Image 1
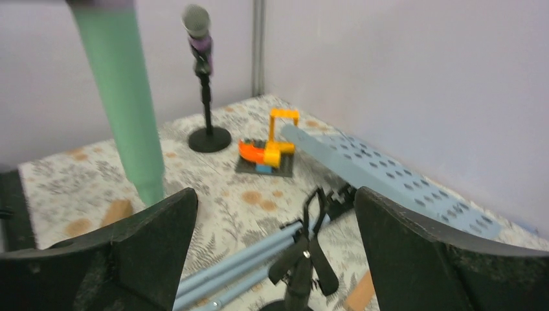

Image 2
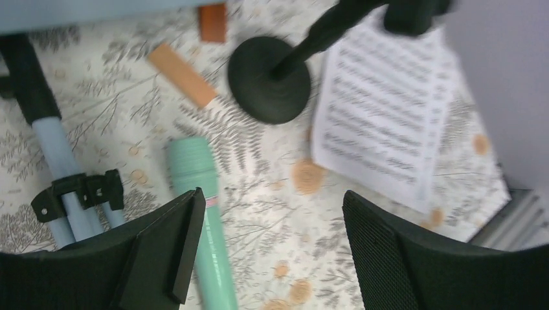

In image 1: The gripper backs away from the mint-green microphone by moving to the right.
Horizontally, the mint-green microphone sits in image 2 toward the left.
